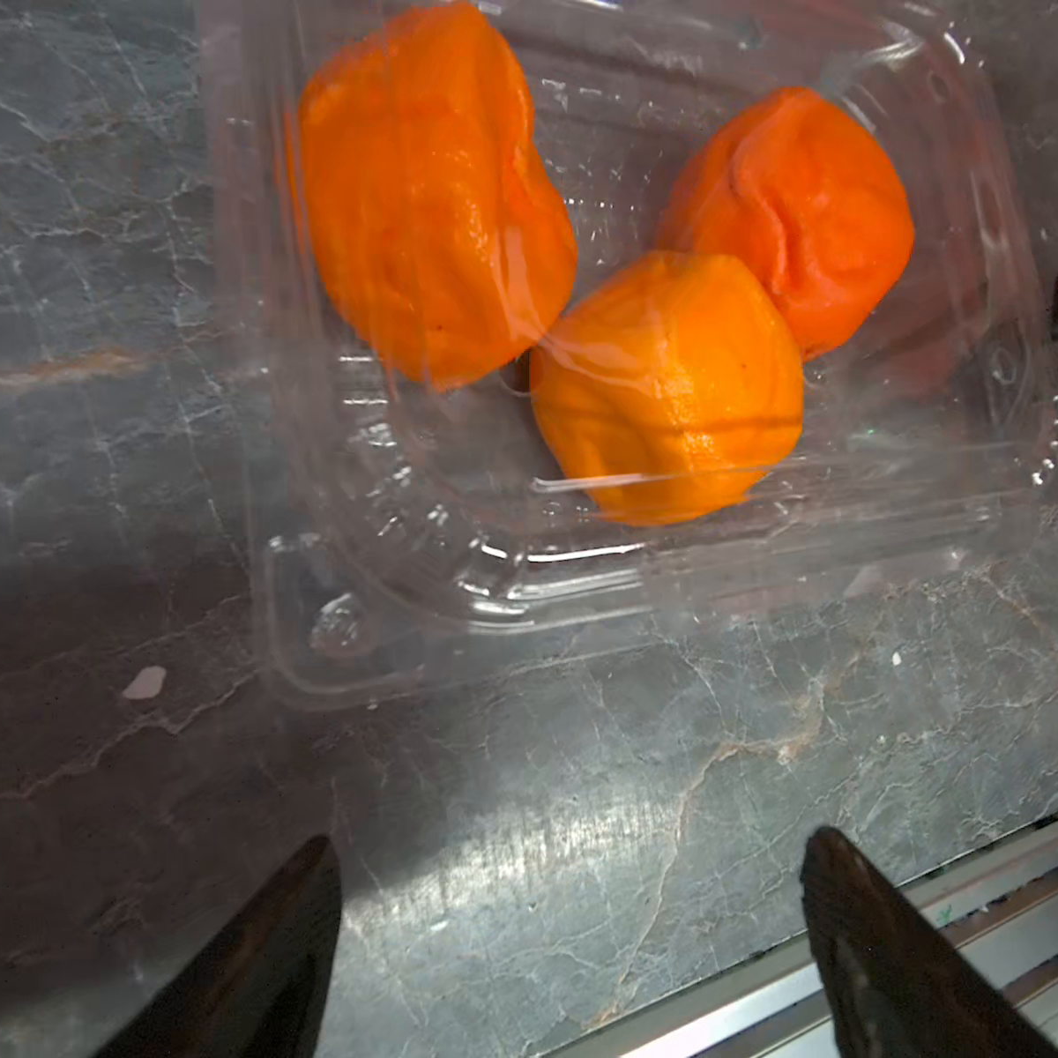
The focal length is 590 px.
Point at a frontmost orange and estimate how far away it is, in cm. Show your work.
Position in the image: (671, 365)
Opposite edges: (561, 464), (782, 319)
Size in the image = √((782 − 561)² + (464 − 319)²) = 264 px
True size ≈ 6.8 cm
Distance = focal length × true size ÷ size in the image = 590 × 6.8 ÷ 264 = 15.2 cm
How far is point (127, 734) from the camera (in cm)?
14.0
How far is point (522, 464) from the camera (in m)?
0.189
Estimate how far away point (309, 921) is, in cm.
8.3
